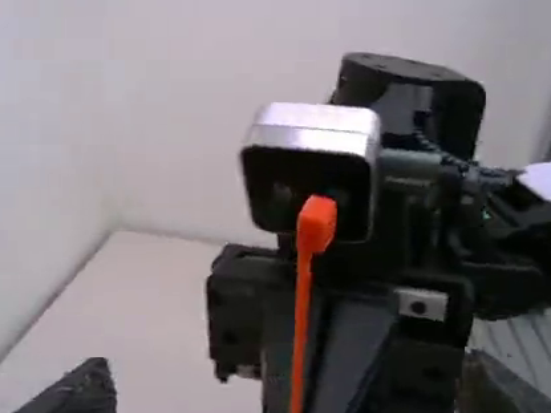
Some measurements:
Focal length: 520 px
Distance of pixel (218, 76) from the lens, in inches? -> 35.6 in
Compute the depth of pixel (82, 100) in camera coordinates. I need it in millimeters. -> 869 mm
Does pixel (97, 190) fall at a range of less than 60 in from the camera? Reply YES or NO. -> YES
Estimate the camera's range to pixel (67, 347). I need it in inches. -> 29.3 in
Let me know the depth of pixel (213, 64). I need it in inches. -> 35.3 in
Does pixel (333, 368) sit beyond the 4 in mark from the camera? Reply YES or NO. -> YES
